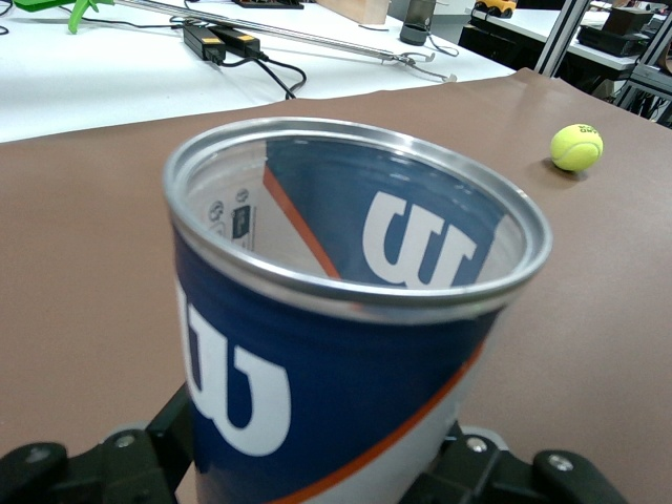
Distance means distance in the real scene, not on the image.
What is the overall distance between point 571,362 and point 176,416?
12.65 inches

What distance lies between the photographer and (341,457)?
0.309 feet

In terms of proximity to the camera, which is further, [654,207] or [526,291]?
[654,207]

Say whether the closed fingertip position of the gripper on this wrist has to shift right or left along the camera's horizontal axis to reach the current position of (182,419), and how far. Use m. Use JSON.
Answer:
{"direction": "left", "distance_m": 0.039}

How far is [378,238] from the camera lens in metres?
0.154

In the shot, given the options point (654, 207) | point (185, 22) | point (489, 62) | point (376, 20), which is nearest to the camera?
point (654, 207)

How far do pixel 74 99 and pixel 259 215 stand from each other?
0.559 m

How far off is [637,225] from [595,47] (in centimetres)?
131.8

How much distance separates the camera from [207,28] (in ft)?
2.559

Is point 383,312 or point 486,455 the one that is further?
point 486,455

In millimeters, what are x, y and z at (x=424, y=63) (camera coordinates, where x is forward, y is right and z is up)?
(940, 198, 448)

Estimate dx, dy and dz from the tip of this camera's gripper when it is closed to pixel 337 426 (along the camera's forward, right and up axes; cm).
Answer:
(-7.5, 1.0, 2.5)

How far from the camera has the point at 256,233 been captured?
14.4 cm

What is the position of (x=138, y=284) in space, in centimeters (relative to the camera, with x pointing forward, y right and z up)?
(32.2, -16.0, -2.2)

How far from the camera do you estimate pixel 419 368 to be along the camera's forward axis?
0.284ft

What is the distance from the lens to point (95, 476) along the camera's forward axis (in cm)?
10.1

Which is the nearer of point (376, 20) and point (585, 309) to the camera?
point (585, 309)

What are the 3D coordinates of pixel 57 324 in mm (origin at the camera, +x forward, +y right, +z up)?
(283, -198, -48)

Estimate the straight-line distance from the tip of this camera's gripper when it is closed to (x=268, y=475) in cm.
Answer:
6.6

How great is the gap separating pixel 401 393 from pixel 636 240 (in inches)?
21.04

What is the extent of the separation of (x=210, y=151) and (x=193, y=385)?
0.067m

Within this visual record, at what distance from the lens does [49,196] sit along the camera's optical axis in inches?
14.94

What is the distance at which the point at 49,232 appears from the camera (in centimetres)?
34.6

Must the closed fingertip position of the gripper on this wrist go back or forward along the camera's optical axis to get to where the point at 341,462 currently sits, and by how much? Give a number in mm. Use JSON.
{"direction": "back", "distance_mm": 69}

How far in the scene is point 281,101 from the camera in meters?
0.627

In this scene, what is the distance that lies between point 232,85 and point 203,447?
2.165 ft

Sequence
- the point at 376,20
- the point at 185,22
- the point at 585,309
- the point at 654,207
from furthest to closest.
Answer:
the point at 376,20, the point at 185,22, the point at 654,207, the point at 585,309
